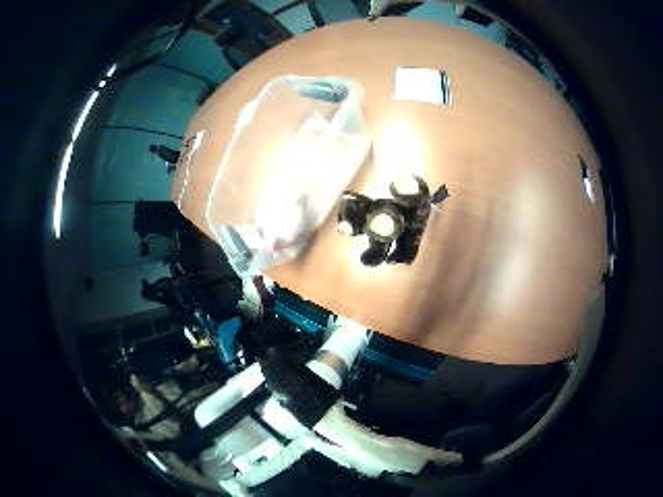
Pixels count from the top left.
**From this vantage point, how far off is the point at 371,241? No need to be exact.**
13 inches

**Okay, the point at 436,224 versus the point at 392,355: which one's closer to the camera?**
The point at 436,224

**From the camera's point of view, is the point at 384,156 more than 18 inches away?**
No

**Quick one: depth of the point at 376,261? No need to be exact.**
13 inches

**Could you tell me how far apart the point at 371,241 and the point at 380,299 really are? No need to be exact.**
6 inches

